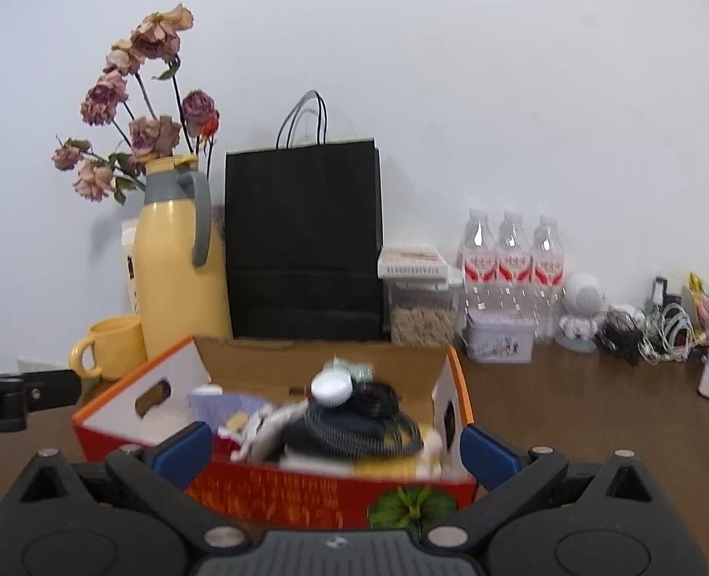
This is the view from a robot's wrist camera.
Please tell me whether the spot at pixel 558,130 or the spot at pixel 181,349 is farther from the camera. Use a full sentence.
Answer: Measured from the camera, the farther of the spot at pixel 558,130 and the spot at pixel 181,349 is the spot at pixel 558,130.
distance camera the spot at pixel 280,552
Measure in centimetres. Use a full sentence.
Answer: The spot at pixel 280,552 sits 4.7 cm from the camera.
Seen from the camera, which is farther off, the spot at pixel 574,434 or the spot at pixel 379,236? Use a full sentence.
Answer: Between the spot at pixel 574,434 and the spot at pixel 379,236, the greater distance from the camera belongs to the spot at pixel 379,236.
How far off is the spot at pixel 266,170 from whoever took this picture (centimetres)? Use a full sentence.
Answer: The camera sees the spot at pixel 266,170 at a depth of 58.3 cm.
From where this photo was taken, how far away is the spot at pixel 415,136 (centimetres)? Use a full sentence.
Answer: The spot at pixel 415,136 sits 63.3 cm from the camera.
